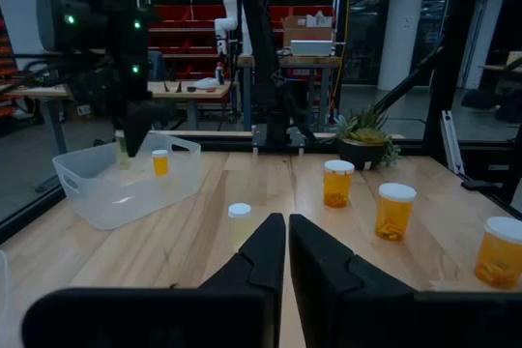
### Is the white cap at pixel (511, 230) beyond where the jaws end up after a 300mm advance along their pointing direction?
No

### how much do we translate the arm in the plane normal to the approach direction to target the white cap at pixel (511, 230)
252mm to the right, 109mm down

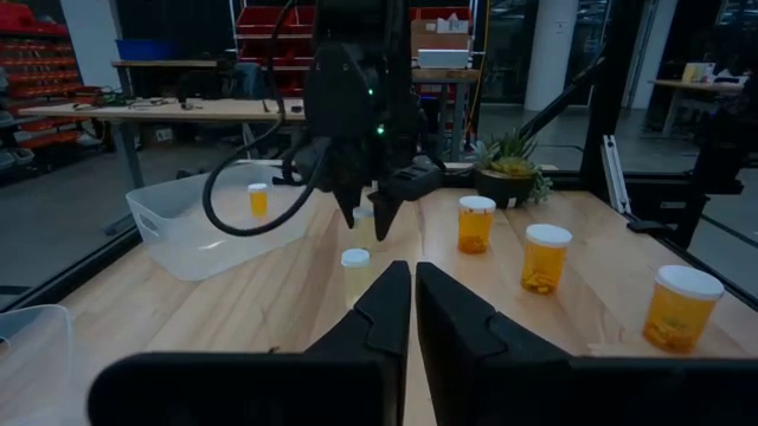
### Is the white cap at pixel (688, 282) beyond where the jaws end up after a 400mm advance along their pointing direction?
No

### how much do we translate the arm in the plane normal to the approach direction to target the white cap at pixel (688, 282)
252mm to the right, 109mm down

